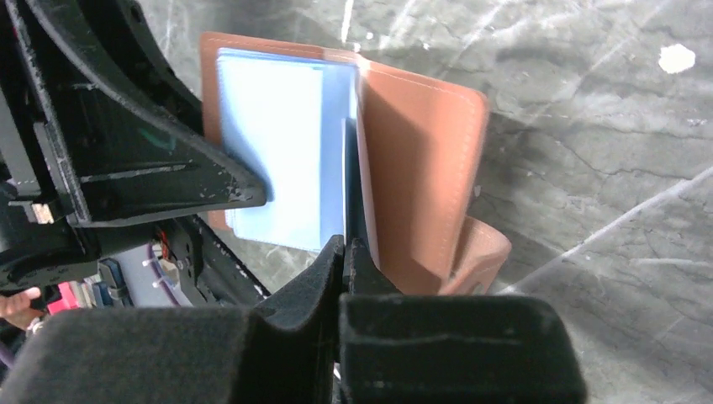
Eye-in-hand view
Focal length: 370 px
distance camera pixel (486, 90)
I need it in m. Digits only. 0.129
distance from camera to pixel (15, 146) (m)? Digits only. 0.150
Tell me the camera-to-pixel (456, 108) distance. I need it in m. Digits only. 0.124
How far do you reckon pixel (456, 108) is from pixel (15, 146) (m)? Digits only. 0.178
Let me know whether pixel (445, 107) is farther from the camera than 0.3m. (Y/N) N
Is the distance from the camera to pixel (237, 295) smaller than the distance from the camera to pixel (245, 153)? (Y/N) N
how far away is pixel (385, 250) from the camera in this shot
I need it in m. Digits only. 0.162
